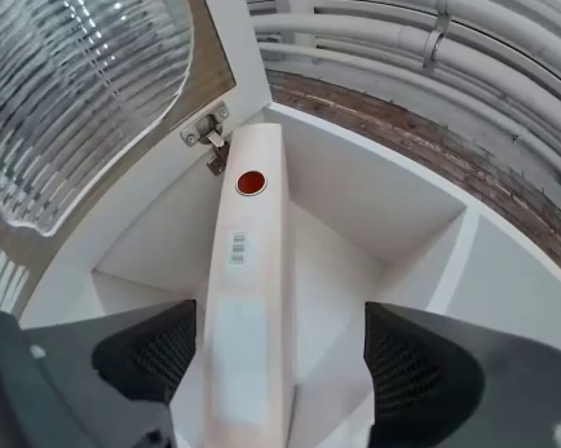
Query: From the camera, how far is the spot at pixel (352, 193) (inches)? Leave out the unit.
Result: 10.0
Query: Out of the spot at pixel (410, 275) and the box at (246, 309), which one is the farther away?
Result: spot at pixel (410, 275)
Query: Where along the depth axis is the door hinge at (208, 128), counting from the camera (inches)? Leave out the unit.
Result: 7.9
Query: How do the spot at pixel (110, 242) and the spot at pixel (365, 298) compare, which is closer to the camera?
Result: spot at pixel (110, 242)
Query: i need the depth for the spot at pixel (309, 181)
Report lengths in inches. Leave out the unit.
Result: 12.3
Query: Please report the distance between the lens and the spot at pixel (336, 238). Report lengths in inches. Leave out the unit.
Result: 15.3
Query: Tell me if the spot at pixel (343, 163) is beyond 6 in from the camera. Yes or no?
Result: yes
